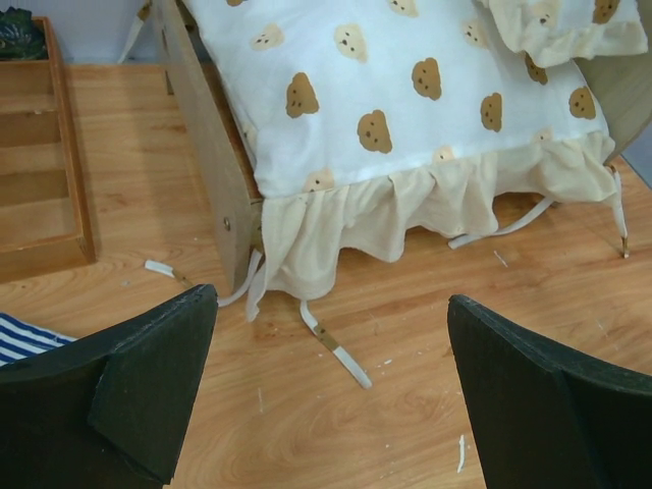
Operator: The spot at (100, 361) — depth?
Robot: around 7.7cm
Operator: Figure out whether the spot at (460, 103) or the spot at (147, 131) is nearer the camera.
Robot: the spot at (460, 103)
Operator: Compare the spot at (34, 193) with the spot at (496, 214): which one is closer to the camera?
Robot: the spot at (34, 193)
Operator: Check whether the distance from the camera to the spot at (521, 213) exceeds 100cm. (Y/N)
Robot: N
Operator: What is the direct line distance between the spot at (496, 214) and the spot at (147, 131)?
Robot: around 47.8cm
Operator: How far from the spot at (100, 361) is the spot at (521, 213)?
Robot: around 58.9cm
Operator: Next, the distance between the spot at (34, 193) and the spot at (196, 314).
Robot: around 38.4cm
